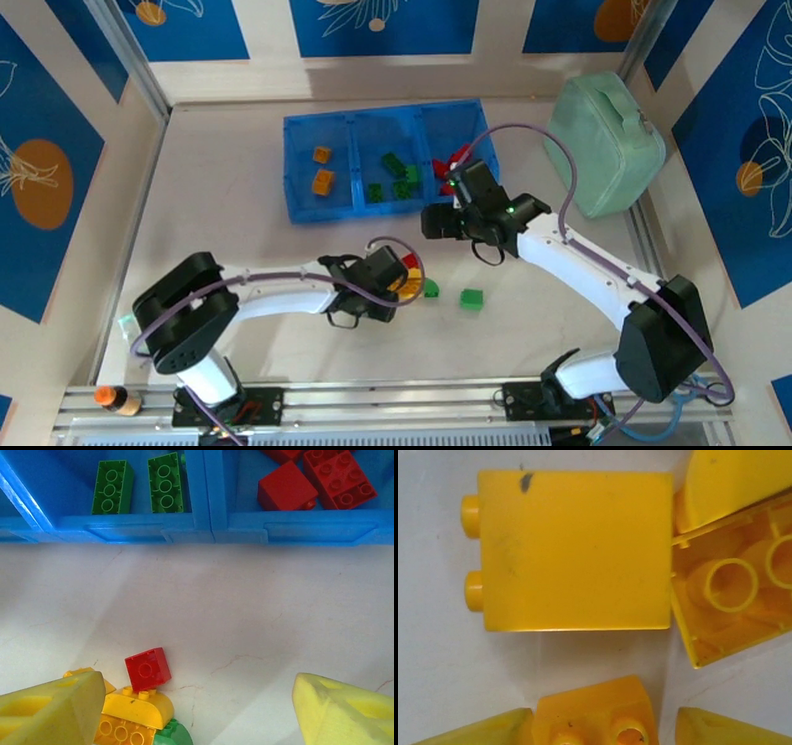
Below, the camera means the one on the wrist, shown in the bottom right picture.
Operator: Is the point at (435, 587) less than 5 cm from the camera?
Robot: no
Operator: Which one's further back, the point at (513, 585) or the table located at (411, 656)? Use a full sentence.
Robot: Of the two, the point at (513, 585) and the table located at (411, 656), the farther is the table located at (411, 656).
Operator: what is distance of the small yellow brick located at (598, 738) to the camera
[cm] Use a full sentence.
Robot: Relative to the camera, the small yellow brick located at (598, 738) sits at a depth of 7.9 cm.
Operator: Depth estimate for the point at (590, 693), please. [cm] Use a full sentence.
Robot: Relative to the camera, the point at (590, 693) sits at a depth of 9.1 cm.
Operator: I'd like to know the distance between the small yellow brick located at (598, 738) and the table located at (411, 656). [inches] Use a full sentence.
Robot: The direct distance between the small yellow brick located at (598, 738) and the table located at (411, 656) works out to 2.4 in.
